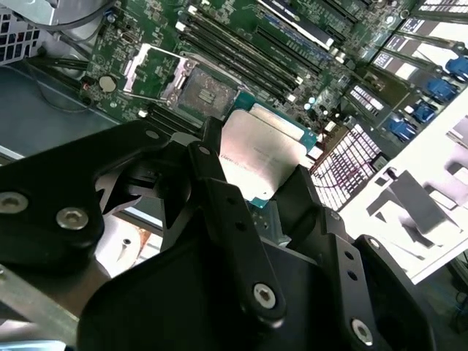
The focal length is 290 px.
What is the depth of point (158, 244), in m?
0.53
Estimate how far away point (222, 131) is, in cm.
14.2
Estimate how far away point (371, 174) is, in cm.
25.7
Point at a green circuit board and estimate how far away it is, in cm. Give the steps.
Pixel: (238, 45)
Edges: (89, 64), (364, 64)
Span in pixels = 364 - 89 = 275 px
Real span ≈ 33.0 cm
Depth = focal length × real span / span in pixels = 290 × 33.0 / 275 = 34.8 cm
